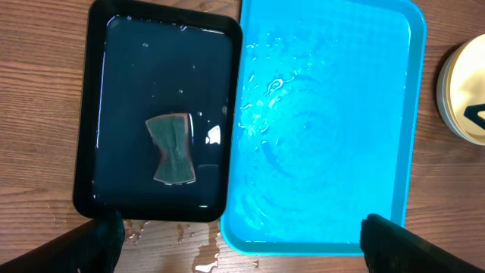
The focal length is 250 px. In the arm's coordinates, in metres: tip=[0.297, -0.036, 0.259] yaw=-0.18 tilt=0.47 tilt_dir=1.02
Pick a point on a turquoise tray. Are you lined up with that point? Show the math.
Turquoise tray: pixel (332, 57)
Spot straight below the gripper: (209, 157)
Offset right in the image: about 0.189 m
Offset up in the image: about 0.154 m
Image right, in the arm's axes = (cos(yaw), sin(yaw)) = (cos(-0.18), sin(-0.18)) = (0.984, -0.179)
Image up, in the arm's axes = (-sin(yaw), cos(yaw)) = (0.179, 0.984)
Move = offset right * image right + offset up * image up = 0.189 * (0.984, -0.179) + 0.154 * (0.179, 0.984) = (0.214, 0.118) m
New position = tip + move = (0.297, -0.036) + (0.214, 0.118) = (0.511, 0.082) m
Length of the move = sqrt(0.214^2 + 0.118^2) = 0.244 m
Lined up (within 0.02 m)? 0.244 >= 0.02, so no
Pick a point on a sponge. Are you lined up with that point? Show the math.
Sponge: pixel (167, 126)
Spot straight below the gripper: (209, 157)
Offset right in the image: about -0.055 m
Offset up in the image: about 0.042 m
Image right, in the arm's axes = (cos(yaw), sin(yaw)) = (cos(-0.18), sin(-0.18)) = (0.984, -0.179)
Image up, in the arm's axes = (-sin(yaw), cos(yaw)) = (0.179, 0.984)
Move = offset right * image right + offset up * image up = -0.055 * (0.984, -0.179) + 0.042 * (0.179, 0.984) = (-0.047, 0.051) m
New position = tip + move = (0.297, -0.036) + (-0.047, 0.051) = (0.250, 0.015) m
Length of the move = sqrt((-0.047)^2 + 0.051^2) = 0.069 m
Lined up (within 0.02 m)? 0.069 >= 0.02, so no
